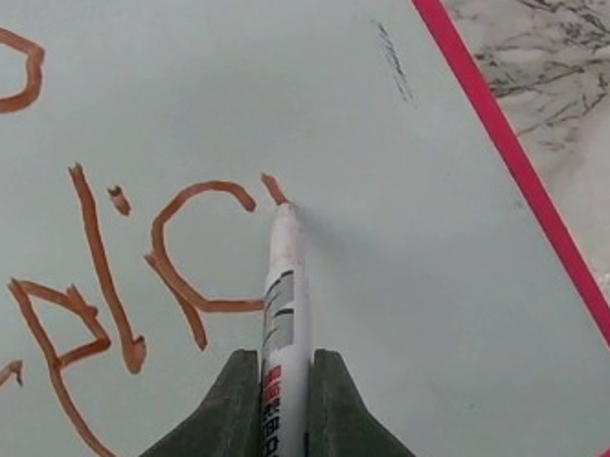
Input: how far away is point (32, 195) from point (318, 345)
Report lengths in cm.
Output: 8.3 centimeters
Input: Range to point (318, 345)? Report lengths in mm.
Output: 198 millimeters
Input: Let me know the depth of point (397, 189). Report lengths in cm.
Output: 18.9 centimeters
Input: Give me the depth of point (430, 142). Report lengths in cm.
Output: 18.7 centimeters
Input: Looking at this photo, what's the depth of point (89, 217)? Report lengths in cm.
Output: 17.9 centimeters
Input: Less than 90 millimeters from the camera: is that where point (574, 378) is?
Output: no
